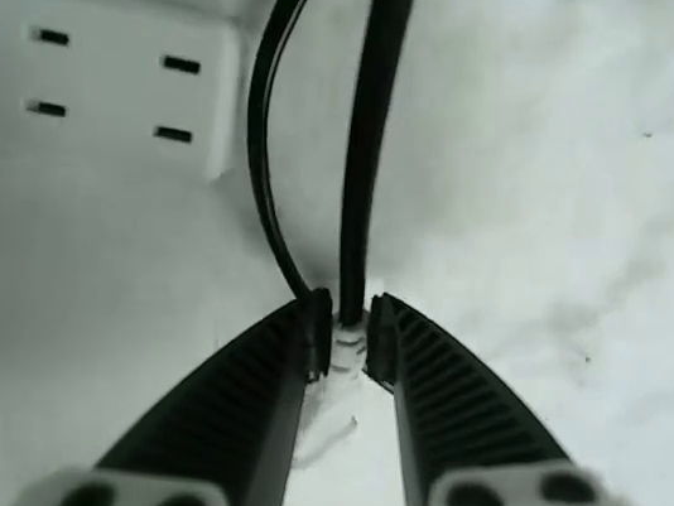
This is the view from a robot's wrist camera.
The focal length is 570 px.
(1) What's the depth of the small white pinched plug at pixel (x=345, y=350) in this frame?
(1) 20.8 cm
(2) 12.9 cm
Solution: (2)
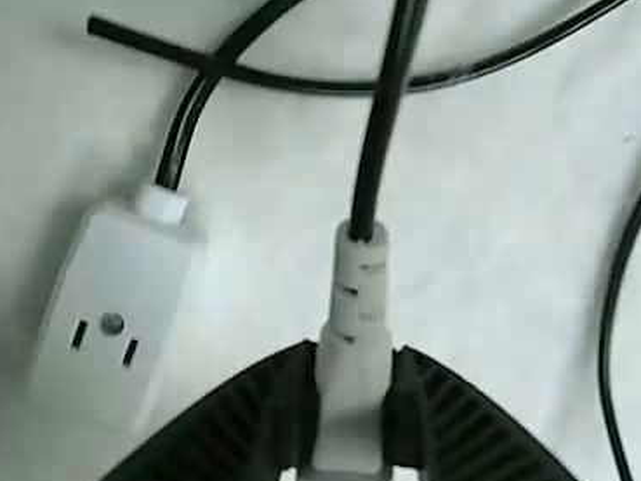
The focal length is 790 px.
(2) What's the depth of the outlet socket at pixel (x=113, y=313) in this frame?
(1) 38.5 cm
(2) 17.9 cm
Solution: (2)
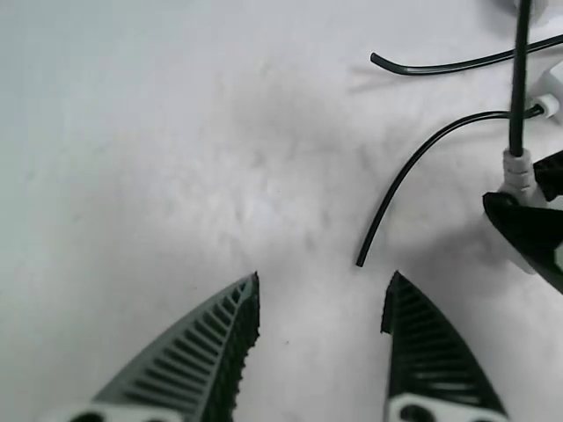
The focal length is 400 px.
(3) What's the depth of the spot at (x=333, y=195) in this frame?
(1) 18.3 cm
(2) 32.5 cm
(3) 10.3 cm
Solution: (1)
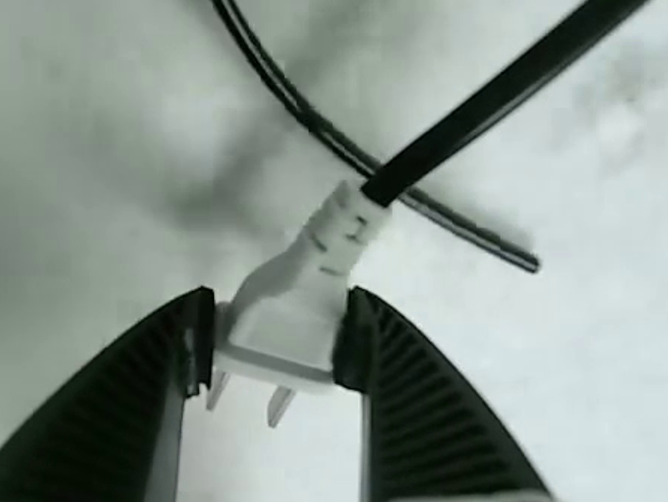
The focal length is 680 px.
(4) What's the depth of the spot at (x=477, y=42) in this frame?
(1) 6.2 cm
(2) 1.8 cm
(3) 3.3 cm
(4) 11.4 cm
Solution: (4)
